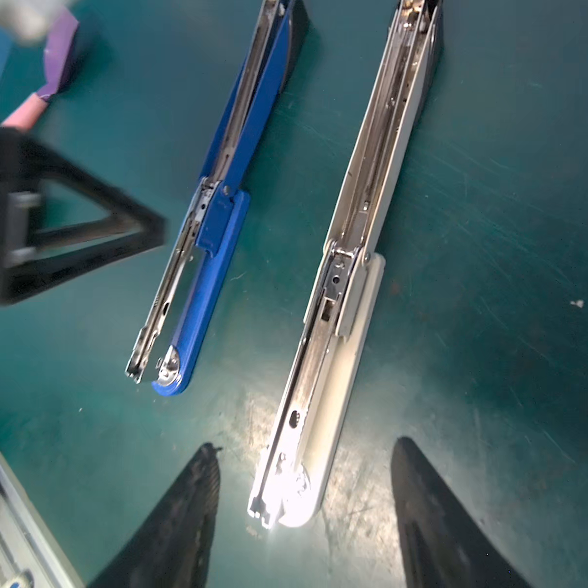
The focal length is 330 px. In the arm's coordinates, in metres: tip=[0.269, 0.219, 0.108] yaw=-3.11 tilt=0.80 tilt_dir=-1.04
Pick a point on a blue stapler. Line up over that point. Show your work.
Blue stapler: at (216, 213)
Spot straight below the gripper: (376, 403)
Gap right in the image: about -0.098 m
Gap up in the image: about 0.112 m
Image right, in the arm's axes = (cos(yaw), sin(yaw)) = (cos(-3.11), sin(-3.11)) = (-1.000, -0.032)
Image up, in the arm's axes = (-sin(yaw), cos(yaw)) = (0.032, -1.000)
Move = gap right * image right + gap up * image up = -0.098 * (-1.000, -0.032) + 0.112 * (0.032, -1.000) = (0.102, -0.109) m
Goal = tip + move = (0.269, 0.219) + (0.102, -0.109) = (0.371, 0.110) m
Distance to move = sqrt(0.102^2 + (-0.109)^2) = 0.149 m
Lined up before the move (within 0.02 m)? 0.149 >= 0.02, so no
